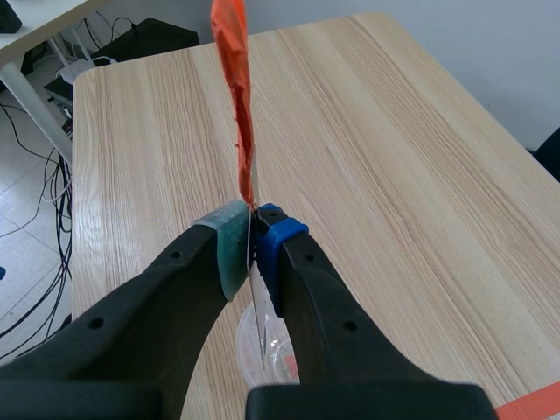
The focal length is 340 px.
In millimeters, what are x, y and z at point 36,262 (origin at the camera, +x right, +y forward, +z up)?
(-881, 1193, -194)

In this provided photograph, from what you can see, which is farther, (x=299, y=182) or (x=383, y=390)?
(x=299, y=182)

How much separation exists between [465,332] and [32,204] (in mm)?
1547

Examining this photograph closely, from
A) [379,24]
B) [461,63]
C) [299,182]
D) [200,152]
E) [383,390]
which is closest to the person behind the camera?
[383,390]

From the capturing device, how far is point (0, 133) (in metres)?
1.581

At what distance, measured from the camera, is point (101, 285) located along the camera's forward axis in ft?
1.236

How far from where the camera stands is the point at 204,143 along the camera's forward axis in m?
0.489

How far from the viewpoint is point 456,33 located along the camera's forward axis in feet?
2.617

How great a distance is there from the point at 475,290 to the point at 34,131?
1885 mm

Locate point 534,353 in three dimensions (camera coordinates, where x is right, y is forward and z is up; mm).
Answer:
(241, 327, -140)

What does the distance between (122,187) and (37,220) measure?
3.652 feet

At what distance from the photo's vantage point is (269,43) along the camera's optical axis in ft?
2.033

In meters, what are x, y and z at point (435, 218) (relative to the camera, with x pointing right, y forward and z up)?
(0.181, 0.412, -0.012)

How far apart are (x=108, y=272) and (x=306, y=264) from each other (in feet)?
1.201

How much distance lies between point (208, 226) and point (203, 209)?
13.20 inches

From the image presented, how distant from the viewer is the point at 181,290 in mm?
84

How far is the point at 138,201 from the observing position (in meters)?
0.438

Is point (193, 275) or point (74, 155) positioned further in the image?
point (74, 155)

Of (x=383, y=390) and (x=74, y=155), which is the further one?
(x=74, y=155)

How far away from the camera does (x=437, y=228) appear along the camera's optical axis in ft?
1.324

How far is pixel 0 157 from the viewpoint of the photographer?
4.920 feet

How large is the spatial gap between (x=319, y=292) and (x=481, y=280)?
0.361 metres

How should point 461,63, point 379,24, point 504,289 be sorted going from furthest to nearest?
1. point 461,63
2. point 379,24
3. point 504,289
